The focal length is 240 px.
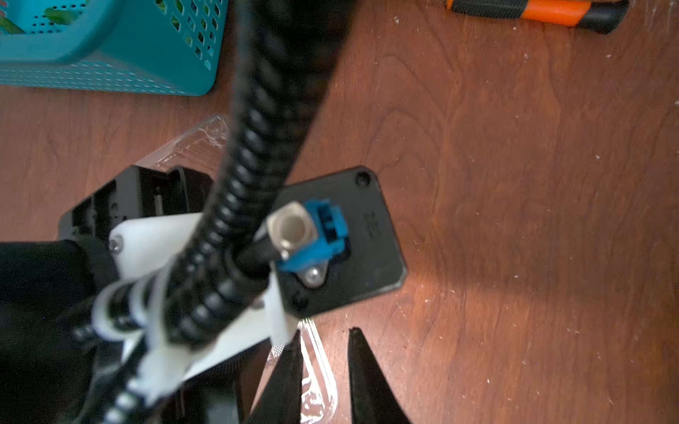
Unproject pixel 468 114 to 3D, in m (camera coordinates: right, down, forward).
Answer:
(0.093, -0.060, 0.160)

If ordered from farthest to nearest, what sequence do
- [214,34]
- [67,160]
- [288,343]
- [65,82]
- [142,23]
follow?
[67,160] > [65,82] > [214,34] > [142,23] > [288,343]

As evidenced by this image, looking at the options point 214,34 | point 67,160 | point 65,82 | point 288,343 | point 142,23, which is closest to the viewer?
point 288,343

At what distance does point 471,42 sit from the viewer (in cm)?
16.3

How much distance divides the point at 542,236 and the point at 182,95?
0.961 feet

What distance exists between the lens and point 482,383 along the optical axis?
0.489ft

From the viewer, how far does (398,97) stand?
17.1 centimetres

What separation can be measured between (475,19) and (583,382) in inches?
8.75

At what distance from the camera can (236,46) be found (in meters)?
0.204

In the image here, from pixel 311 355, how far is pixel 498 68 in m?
0.225

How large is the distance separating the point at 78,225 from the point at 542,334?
0.251m

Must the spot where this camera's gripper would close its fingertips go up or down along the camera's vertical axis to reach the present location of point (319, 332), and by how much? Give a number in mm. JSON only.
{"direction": "down", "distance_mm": 32}

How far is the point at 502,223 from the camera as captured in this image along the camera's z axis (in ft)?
0.499

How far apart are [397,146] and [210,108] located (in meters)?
0.160

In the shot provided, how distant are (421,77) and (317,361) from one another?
0.203m

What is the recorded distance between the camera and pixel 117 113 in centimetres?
22.7

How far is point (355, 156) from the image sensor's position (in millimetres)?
175

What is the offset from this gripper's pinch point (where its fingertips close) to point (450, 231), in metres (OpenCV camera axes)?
(0.078, -0.037, 0.063)

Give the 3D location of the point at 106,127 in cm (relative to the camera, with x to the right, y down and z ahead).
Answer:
(-21.8, -7.4, 22.9)

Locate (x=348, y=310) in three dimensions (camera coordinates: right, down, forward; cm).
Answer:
(1.2, 6.6, 16.8)

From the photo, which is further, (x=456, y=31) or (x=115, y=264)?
(x=456, y=31)

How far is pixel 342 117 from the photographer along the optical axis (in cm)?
17.9

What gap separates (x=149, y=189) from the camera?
0.101m

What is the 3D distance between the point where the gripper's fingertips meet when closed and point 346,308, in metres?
0.074

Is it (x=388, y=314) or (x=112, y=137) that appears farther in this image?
(x=112, y=137)

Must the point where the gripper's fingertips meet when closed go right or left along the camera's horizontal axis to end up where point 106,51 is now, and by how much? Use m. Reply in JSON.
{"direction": "left", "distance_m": 0.120}

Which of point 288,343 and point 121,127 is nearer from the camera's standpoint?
point 288,343
